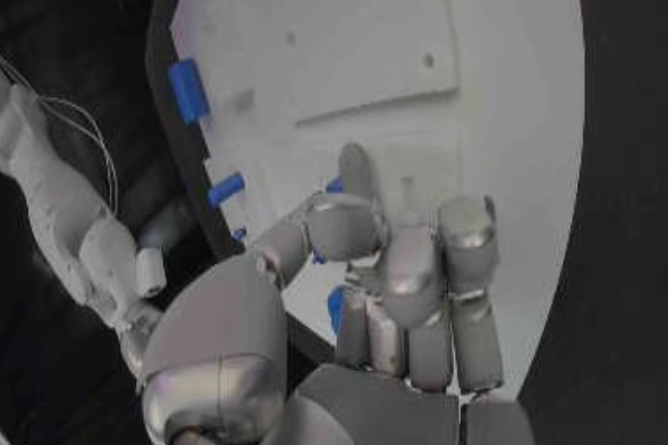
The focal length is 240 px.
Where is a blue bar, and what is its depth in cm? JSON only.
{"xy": [185, 77], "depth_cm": 22.4}
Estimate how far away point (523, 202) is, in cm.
8.9
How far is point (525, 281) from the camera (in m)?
0.099
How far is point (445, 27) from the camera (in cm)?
7.6
